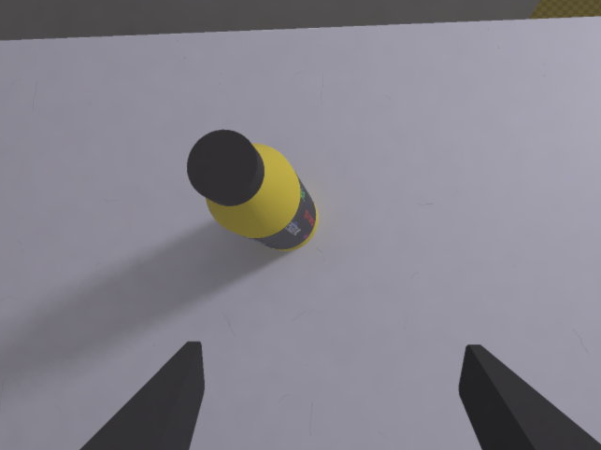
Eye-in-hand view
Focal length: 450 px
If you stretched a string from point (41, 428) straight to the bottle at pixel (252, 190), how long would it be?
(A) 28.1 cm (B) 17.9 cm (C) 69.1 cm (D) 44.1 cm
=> A
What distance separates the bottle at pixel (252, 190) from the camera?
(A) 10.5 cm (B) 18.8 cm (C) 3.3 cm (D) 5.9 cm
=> B
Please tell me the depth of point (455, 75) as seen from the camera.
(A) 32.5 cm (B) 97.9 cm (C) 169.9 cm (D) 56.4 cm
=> A
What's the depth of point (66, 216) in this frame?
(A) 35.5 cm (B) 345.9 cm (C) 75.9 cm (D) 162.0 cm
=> A
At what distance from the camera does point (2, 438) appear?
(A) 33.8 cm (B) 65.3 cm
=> A
